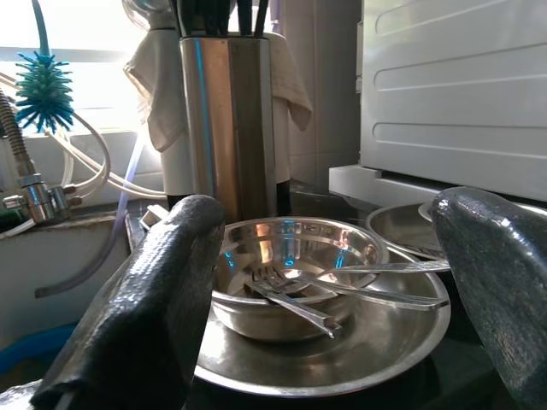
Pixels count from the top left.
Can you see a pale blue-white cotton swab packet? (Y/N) N
In three-dimensional space, how far apart are pixel (173, 161) and the tall steel canister at (232, 120)? around 130 mm
how about the forks at (296, 307), is it farther than 100 mm from the camera
(Y/N) Y
Tell me the distance from the viewpoint to pixel (154, 82). around 457 mm
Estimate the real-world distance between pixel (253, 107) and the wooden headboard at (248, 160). not in view
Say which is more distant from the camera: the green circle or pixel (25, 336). not in the image
